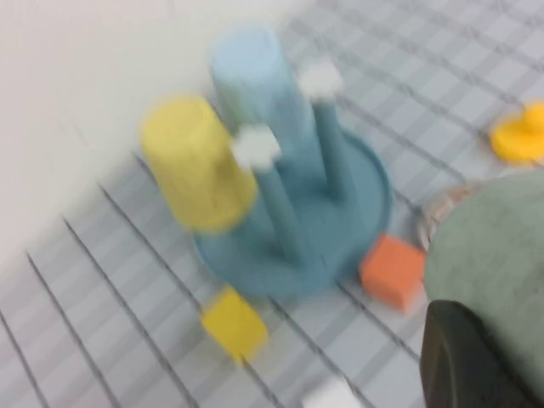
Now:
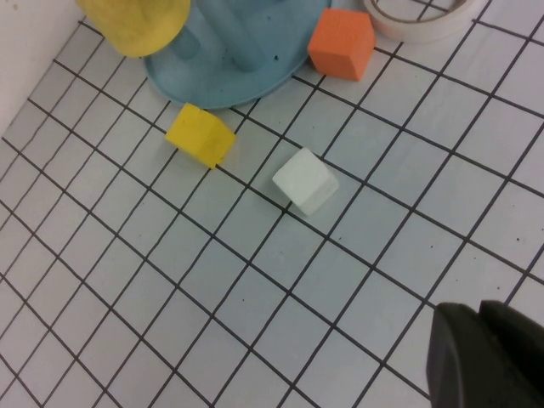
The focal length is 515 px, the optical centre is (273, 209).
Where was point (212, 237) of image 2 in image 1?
out of view
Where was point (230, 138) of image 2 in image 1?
[265, 336]
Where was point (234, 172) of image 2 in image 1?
[262, 378]
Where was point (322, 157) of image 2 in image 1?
[359, 389]
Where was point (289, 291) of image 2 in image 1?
out of view
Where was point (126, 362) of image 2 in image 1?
out of view
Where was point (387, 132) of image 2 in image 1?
hidden
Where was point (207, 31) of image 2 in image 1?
[262, 215]
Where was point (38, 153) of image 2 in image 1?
[65, 291]
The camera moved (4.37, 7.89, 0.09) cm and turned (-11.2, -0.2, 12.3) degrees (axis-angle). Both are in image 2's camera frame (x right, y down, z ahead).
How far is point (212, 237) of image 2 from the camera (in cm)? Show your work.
Same point in image 1: out of view, so can't triangulate
Depth by eye ≈ 41.3 cm
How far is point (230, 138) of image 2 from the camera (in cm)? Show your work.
Same point in image 1: (265, 336)
Lens distortion: small
With the camera's turn undone = (265, 336) rotated by (11.2, 0.2, -12.3) degrees = (283, 232)
Parallax in y = 232 - 138 = 94 px
Pixels from centre = 232 - 209 = 23 px
Depth = (focal length * move down - pixels from centre * move ahead) / parallax = (515 * 7.89 - 23 * 0.09) / 94 = (4063.35 - 2.07) / 94 = 4061.28 / 94 = 43.2 cm
